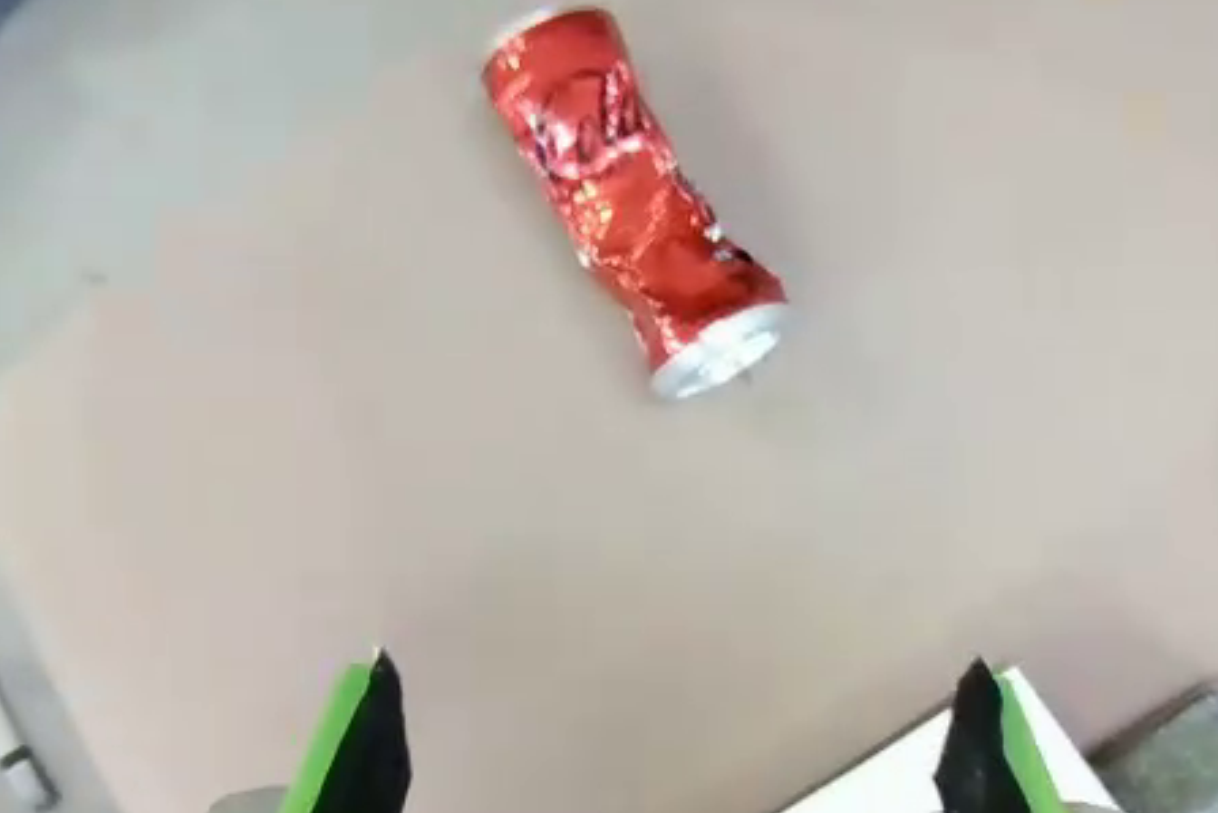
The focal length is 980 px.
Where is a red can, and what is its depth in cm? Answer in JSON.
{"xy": [629, 197], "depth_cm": 28.7}
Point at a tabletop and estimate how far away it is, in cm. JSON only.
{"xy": [1037, 278], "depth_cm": 30.5}
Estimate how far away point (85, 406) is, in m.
0.334
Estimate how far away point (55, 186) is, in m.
1.239
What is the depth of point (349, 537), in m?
0.324
